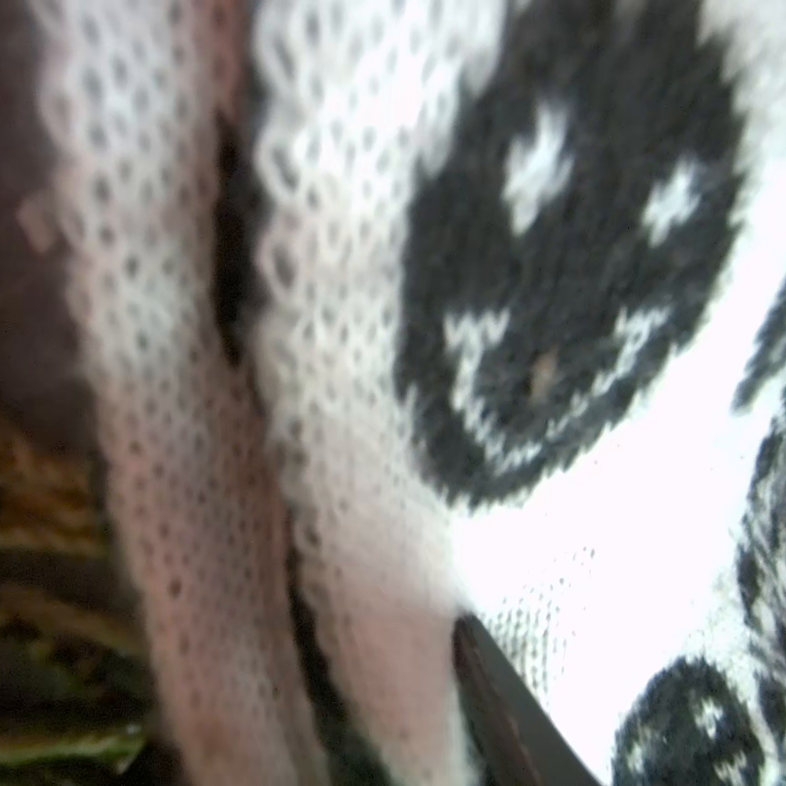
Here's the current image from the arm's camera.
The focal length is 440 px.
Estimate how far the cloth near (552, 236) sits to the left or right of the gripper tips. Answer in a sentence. The left-right offset of the cloth near (552, 236) with respect to the end effector is 1.1 in right.
